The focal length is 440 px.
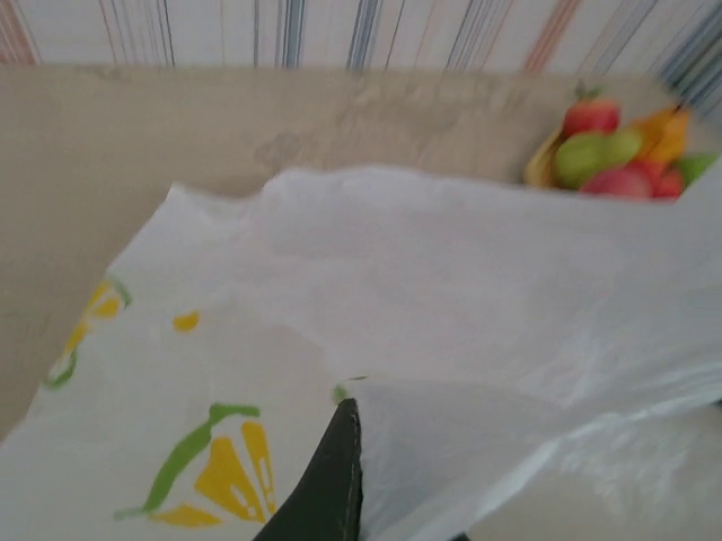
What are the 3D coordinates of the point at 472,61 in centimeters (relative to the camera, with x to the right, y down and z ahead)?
(15.4, -27.5, 58.2)

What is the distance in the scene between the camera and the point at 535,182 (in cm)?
45.6

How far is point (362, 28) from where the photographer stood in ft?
1.64

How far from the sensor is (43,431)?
221 mm

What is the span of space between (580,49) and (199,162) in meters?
0.55

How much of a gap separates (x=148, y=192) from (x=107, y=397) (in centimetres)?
19.7

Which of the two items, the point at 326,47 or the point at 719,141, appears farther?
the point at 719,141

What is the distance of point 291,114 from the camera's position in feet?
1.52

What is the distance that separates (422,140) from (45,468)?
426mm

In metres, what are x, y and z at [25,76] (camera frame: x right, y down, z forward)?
(-0.317, -0.184, 0.417)

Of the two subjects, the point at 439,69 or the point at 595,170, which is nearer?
the point at 595,170

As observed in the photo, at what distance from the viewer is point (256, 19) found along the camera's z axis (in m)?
0.46

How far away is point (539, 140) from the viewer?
0.53m

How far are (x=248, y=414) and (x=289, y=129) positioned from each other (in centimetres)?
30.4

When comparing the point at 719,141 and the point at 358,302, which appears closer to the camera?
the point at 358,302

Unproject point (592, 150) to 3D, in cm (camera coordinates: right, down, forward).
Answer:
(23.3, -11.6, 43.0)

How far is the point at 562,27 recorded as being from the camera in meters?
0.58

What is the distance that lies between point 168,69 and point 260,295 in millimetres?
319

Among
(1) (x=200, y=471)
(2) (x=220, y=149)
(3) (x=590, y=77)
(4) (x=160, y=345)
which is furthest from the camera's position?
(3) (x=590, y=77)

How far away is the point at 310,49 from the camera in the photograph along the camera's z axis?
503 mm

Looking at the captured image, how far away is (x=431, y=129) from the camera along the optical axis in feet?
1.64

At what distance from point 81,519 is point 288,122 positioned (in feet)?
1.23

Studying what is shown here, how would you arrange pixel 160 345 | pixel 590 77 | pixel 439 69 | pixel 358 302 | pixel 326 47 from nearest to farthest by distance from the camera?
pixel 160 345, pixel 358 302, pixel 326 47, pixel 439 69, pixel 590 77
